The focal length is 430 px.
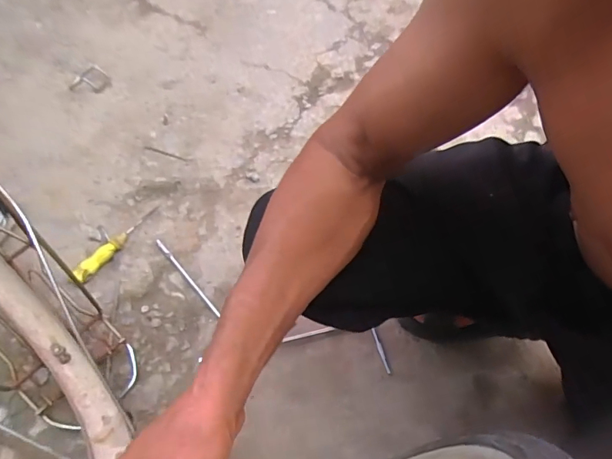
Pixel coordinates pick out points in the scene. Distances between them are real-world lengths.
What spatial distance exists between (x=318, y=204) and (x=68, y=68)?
107.9 cm

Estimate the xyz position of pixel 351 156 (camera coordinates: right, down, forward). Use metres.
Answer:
(0.038, -0.061, 0.361)

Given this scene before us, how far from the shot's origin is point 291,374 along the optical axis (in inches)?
27.33

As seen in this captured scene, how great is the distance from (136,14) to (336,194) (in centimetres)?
121.8

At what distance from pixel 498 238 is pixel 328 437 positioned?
39.1cm

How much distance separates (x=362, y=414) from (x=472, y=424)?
0.16 metres

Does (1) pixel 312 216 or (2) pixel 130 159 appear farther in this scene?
(2) pixel 130 159

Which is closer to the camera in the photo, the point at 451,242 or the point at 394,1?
the point at 451,242

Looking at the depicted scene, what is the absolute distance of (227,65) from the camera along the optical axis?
116.0 centimetres

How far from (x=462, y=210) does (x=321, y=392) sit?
0.39 meters

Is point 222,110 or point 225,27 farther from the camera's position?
point 225,27

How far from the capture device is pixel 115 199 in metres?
0.90

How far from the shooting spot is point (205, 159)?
0.97 metres

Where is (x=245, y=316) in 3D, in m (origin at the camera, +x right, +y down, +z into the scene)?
(-0.048, 0.069, 0.344)

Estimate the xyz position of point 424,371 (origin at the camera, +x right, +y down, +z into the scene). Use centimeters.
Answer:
(19.0, 22.7, 69.1)

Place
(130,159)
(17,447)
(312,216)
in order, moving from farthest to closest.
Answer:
(130,159) > (17,447) > (312,216)

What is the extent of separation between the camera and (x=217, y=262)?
808 millimetres

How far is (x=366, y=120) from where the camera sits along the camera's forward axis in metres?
0.33

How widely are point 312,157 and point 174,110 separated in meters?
0.79

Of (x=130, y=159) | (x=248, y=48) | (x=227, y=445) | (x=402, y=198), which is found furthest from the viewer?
(x=248, y=48)

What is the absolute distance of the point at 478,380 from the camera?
0.67 metres

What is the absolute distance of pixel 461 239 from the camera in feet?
1.54

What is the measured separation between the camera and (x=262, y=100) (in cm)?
108.6
